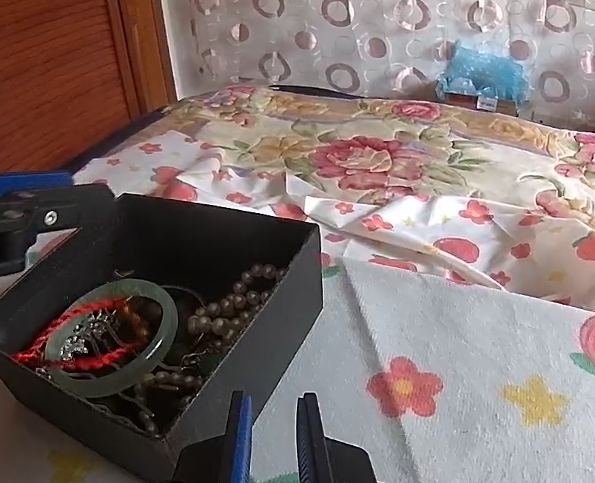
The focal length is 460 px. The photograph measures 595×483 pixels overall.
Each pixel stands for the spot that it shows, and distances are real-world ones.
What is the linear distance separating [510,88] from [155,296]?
1.792 metres

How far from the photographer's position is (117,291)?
0.226 metres

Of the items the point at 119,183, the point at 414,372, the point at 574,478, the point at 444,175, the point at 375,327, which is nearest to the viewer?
the point at 574,478

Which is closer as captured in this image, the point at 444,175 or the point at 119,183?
the point at 119,183

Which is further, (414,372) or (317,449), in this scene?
(414,372)

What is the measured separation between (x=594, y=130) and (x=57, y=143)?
78.20 inches

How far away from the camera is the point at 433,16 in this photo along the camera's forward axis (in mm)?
1722

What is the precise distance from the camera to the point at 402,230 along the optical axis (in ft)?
2.544

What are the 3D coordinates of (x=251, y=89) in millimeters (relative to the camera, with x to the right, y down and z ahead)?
(-141, -491, 1407)

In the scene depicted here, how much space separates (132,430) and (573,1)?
6.705 feet

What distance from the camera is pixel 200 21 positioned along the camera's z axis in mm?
2056

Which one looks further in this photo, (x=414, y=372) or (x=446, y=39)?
(x=446, y=39)

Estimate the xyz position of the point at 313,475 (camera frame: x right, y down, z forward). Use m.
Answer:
(0.004, 0.047, 0.084)

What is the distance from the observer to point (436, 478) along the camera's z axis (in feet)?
0.532

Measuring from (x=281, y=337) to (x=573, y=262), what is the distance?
575mm

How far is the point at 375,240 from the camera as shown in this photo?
750mm

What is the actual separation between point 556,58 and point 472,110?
0.796 metres

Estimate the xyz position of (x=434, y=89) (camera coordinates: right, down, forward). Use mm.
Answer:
(610, -691, 1903)

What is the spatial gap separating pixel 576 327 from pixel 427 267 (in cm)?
45.5

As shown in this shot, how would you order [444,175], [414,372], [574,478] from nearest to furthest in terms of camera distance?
[574,478], [414,372], [444,175]

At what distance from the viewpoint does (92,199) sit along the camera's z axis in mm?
182

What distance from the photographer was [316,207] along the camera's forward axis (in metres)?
0.851

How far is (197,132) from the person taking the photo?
45.38 inches
